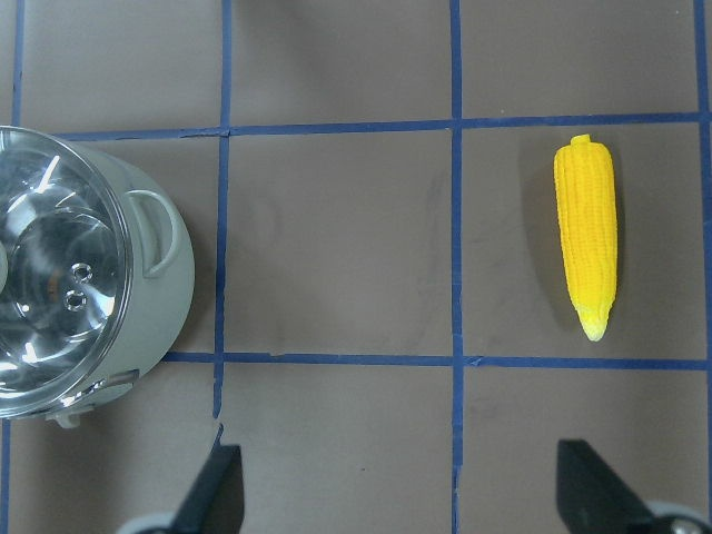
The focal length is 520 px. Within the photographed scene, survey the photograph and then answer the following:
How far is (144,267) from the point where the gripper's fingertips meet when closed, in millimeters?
321

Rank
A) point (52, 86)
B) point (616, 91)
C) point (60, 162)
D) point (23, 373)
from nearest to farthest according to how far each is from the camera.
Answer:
point (60, 162), point (23, 373), point (616, 91), point (52, 86)

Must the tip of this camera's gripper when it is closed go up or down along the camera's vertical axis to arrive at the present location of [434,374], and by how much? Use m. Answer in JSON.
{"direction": "down", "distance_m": 0.046}

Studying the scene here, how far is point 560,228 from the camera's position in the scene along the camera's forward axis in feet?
1.57

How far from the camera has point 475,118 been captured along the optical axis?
0.51 metres

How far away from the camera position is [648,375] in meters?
0.49

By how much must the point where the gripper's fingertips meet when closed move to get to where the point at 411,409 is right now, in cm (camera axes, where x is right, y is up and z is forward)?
(4.1, -8.2, 35.1)

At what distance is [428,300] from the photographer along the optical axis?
1.683ft

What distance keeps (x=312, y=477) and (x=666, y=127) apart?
0.49m

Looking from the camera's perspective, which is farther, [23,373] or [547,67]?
[547,67]

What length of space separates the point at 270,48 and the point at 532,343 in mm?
402

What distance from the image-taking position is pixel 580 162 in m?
0.46

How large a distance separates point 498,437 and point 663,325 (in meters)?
0.19

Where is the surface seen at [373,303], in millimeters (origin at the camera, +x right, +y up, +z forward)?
(16, -34, 519)

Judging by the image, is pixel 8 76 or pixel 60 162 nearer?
pixel 60 162

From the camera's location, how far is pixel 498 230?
0.51m

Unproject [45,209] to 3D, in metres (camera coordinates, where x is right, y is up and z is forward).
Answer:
(-0.296, 0.056, 0.488)

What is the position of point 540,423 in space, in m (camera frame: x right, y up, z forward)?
(0.176, -0.149, 0.496)

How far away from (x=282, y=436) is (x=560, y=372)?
0.28 m

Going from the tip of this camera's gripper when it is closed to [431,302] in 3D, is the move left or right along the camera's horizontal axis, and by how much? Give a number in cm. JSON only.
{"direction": "right", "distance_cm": 6.1}

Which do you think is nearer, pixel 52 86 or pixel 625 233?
pixel 625 233

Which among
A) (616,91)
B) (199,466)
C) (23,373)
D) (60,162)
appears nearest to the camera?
(60,162)

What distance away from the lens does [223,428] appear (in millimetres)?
533

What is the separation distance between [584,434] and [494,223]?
0.22m

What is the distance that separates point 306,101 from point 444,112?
0.14 meters

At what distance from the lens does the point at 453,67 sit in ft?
1.70

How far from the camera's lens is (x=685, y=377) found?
1.584 ft
